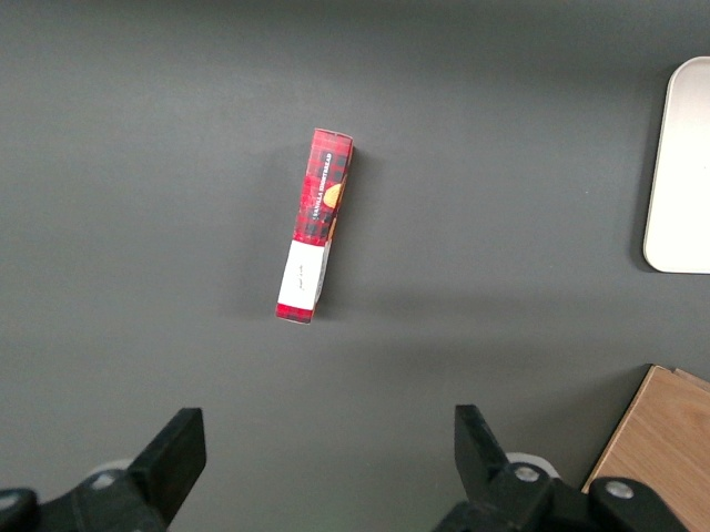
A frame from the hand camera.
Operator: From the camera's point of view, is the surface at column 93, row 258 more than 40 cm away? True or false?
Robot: true
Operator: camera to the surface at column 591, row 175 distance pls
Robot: 53.7 cm
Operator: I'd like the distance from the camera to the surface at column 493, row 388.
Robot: 58.6 cm
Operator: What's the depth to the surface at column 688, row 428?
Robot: 50.0 cm
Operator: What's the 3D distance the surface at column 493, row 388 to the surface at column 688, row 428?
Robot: 22.1 cm
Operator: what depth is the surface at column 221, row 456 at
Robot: 61.1 cm
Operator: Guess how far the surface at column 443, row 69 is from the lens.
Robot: 51.0 cm
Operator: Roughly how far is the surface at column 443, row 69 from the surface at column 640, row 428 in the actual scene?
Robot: 51.9 cm
